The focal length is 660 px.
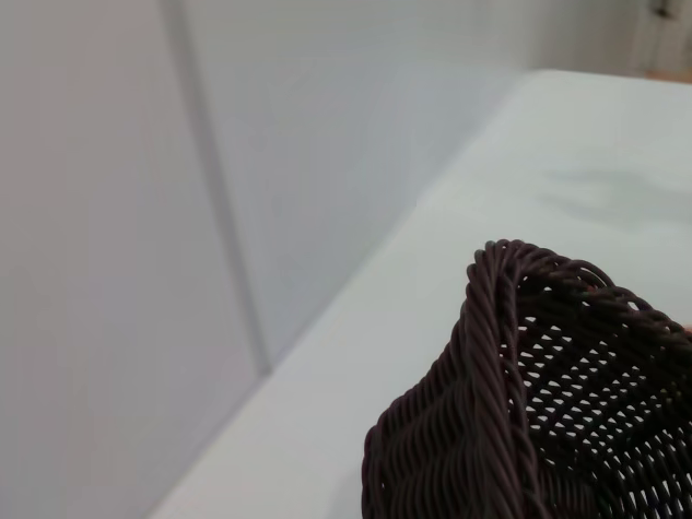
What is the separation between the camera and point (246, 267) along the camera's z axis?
51.0 cm

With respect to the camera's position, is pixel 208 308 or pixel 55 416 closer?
pixel 55 416

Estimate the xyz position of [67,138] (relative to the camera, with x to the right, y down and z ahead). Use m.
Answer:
(-0.144, -0.063, 0.345)

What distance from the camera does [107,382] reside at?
42.6 cm

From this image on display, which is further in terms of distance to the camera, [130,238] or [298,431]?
[298,431]

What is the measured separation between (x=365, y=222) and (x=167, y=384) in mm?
260

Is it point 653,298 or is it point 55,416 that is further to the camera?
point 653,298

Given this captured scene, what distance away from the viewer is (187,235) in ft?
1.463

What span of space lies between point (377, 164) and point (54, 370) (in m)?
0.356

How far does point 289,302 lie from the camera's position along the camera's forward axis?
0.576 metres

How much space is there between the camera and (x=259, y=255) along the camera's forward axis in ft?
1.698

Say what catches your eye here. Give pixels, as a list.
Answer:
- basket [522, 411]

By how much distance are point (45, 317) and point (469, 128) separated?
573mm

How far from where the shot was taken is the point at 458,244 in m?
0.681

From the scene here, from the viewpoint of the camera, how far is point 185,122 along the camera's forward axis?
41.2 centimetres

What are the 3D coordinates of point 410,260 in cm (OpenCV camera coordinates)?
(6.5, 0.1, 66.9)

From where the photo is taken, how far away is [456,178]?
0.776m

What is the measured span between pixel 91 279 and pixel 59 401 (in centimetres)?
7.7
